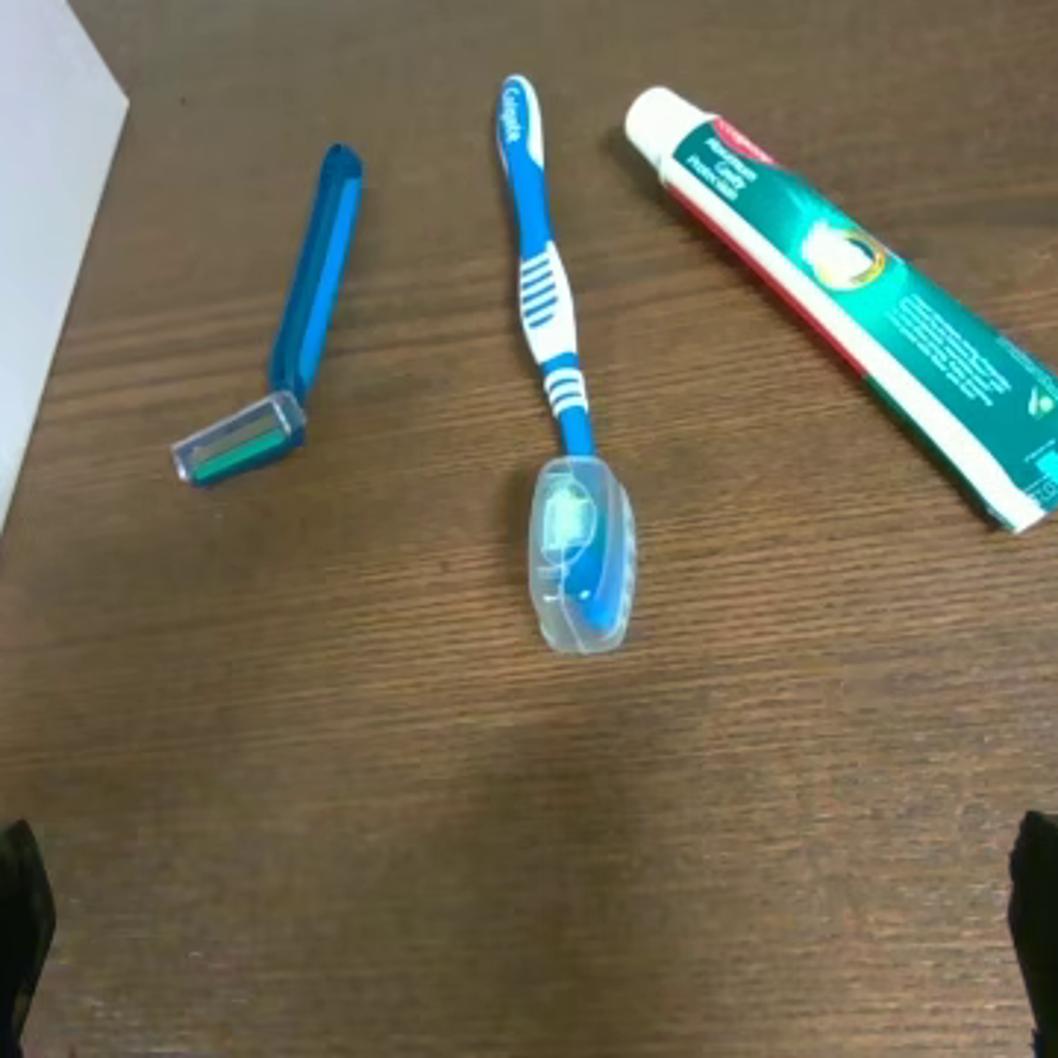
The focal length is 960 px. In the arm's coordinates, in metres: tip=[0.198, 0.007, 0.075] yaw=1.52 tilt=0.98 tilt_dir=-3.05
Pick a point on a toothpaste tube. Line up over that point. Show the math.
Toothpaste tube: pixel (1027, 439)
Going straight down, the gripper lands at: (606, 969)
Gap right in the picture ≈ 0.090 m
Gap up in the picture ≈ 0.095 m
Picture right, in the arm's axes = (cos(yaw), sin(yaw)) = (cos(1.52), sin(1.52)) = (0.051, 0.999)
Picture up, in the arm's axes = (-sin(yaw), cos(yaw)) = (-0.999, 0.051)
Move = gap right × picture right + gap up × picture up = 0.090 × (0.051, 0.999) + 0.095 × (-0.999, 0.051) = (-0.090, 0.095) m
Goal = tip + move = (0.198, 0.007) + (-0.090, 0.095) = (0.108, 0.102) m
Distance to move = √((-0.090)² + 0.095²) = 0.131 m
Lined up before moving (within 0.02 m)? 0.131 ≥ 0.02, so no
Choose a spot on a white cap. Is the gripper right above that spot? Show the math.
White cap: pixel (662, 119)
Going straight down, the gripper lands at: (606, 969)
Gap right in the picture ≈ 0.026 m
Gap up in the picture ≈ 0.196 m
Picture right, in the arm's axes = (cos(yaw), sin(yaw)) = (cos(1.52), sin(1.52)) = (0.051, 0.999)
Picture up, in the arm's axes = (-sin(yaw), cos(yaw)) = (-0.999, 0.051)
Move = gap right × picture right + gap up × picture up = 0.026 × (0.051, 0.999) + 0.196 × (-0.999, 0.051) = (-0.194, 0.036) m
Goal = tip + move = (0.198, 0.007) + (-0.194, 0.036) = (0.004, 0.043) m
Distance to move = √((-0.194)² + 0.036²) = 0.197 m
Lined up (within 0.02 m)? 0.197 ≥ 0.02, so no
